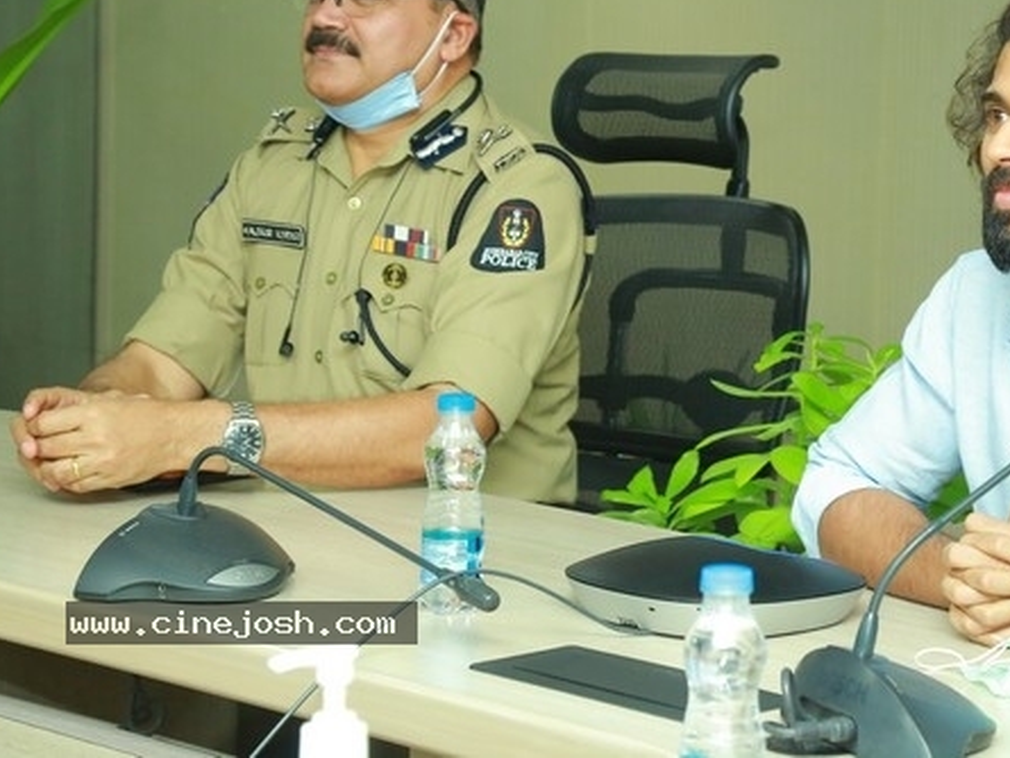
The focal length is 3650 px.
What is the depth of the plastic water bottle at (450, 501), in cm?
353.4
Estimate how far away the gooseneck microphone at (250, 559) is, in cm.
334.1
